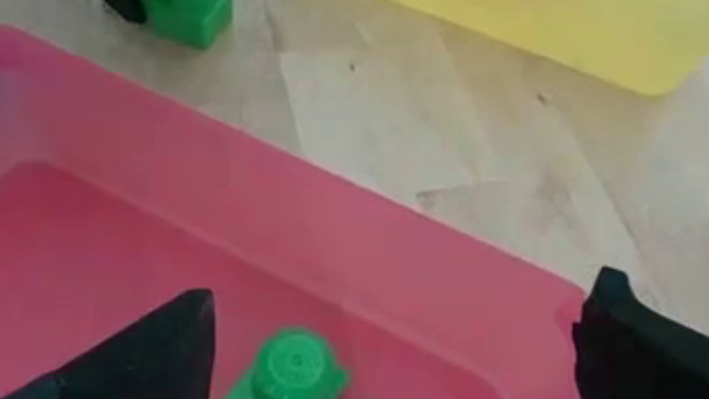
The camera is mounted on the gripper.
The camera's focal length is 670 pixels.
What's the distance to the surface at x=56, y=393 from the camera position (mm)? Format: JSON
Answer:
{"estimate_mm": 68}
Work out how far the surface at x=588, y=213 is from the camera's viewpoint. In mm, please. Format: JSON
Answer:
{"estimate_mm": 317}
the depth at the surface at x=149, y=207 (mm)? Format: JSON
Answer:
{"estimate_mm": 282}
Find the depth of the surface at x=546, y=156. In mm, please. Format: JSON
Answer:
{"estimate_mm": 334}
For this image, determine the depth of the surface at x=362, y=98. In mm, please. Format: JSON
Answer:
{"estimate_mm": 340}
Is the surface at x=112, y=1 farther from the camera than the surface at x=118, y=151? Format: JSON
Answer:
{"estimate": true}
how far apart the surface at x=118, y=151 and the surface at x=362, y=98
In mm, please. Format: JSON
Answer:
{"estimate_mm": 128}
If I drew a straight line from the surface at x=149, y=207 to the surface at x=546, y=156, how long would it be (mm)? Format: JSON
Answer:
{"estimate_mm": 191}
